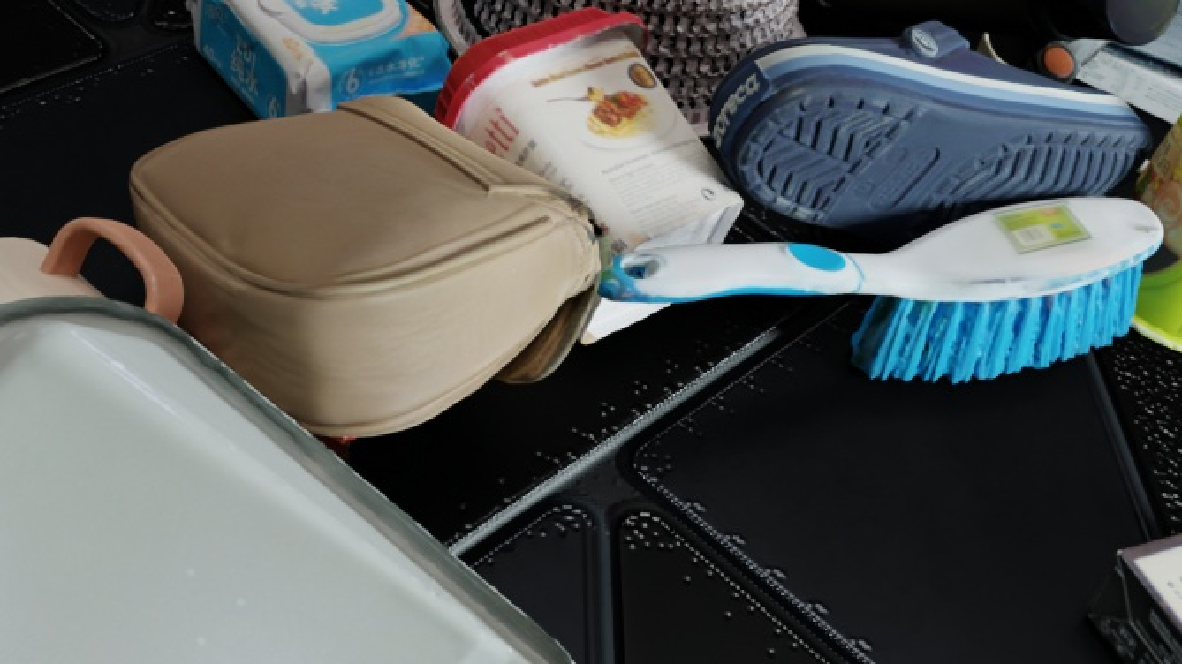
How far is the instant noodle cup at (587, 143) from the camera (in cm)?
76.6
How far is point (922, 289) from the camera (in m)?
0.704
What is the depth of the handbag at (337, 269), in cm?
65.6
